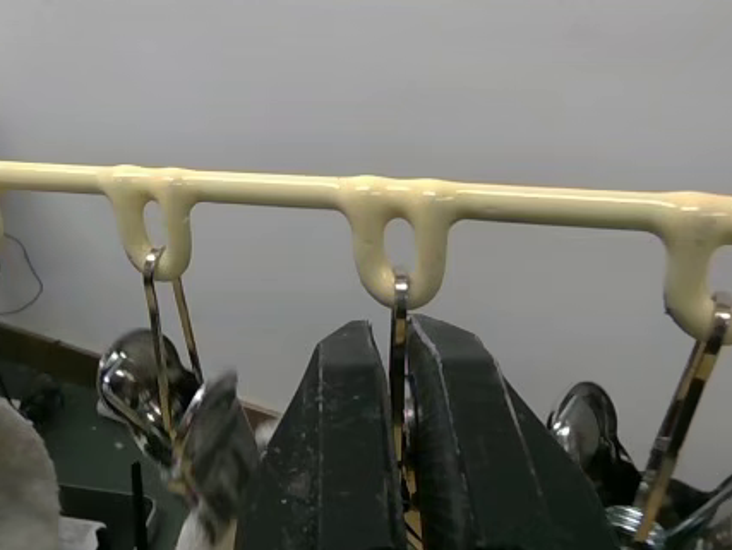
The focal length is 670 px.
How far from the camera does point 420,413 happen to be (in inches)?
3.21

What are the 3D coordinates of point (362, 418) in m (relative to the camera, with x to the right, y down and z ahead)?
(0.000, 0.015, 0.072)

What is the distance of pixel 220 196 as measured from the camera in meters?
0.140

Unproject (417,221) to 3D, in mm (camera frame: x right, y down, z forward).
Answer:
(9, -10, 125)

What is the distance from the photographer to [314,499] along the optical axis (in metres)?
0.064

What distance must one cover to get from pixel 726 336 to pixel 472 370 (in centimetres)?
7.9

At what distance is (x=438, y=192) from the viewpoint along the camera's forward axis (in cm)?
12.4

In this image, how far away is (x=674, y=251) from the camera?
4.78 inches

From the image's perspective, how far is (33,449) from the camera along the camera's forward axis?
20.8 cm

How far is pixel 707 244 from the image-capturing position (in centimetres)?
11.9

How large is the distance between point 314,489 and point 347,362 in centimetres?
2.1

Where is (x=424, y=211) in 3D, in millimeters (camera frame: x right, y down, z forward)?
(11, -12, 124)

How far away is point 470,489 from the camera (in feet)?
0.212

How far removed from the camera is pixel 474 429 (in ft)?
0.235
